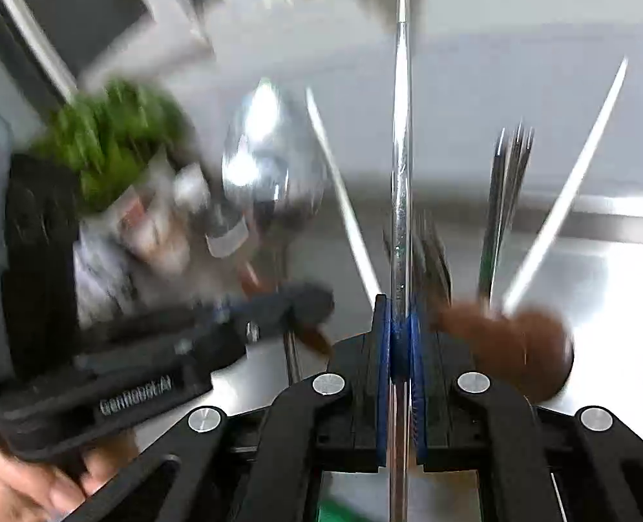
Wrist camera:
Input: Now determine: the spot at (123, 98) or the spot at (386, 330), which is farther from the camera?
Output: spot at (123, 98)
Input: Estimate the distance that separates the spot at (240, 431) and the spot at (123, 98). Give it in millimetres.
Output: 556
Input: Report the depth value at the spot at (357, 348). Give it in millimetres.
Output: 97
Input: What's the distance to the spot at (163, 274) from the camera position? Give it in millimetres.
Output: 604
Input: What's the z-distance of the spot at (613, 474) from the camera? Give it in millimetres.
Output: 48
Input: Find the real distance, not the image one, between the spot at (357, 348) and the spot at (386, 330). Give it in millimetres.
Output: 11
Input: How far is the spot at (240, 431) from me, looking through this camera? Give it in millimetres.
Output: 78
